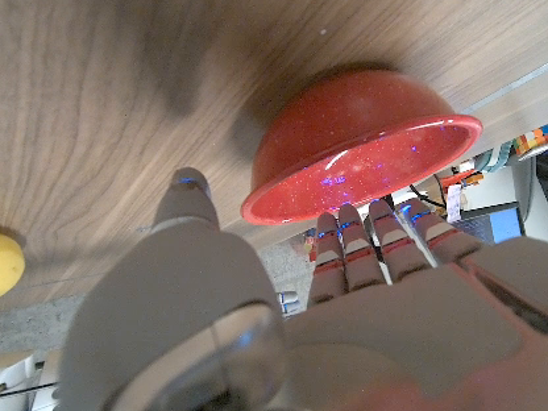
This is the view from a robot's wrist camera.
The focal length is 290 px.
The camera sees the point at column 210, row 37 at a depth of 0.128 m.
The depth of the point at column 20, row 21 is 0.107 m.
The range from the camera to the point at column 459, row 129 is 0.167 m.
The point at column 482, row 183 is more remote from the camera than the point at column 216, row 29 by 1.721 m.
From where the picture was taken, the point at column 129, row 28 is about 0.117 m away.
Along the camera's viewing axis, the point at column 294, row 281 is 1.148 m out.
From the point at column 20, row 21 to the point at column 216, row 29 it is 0.063 m.
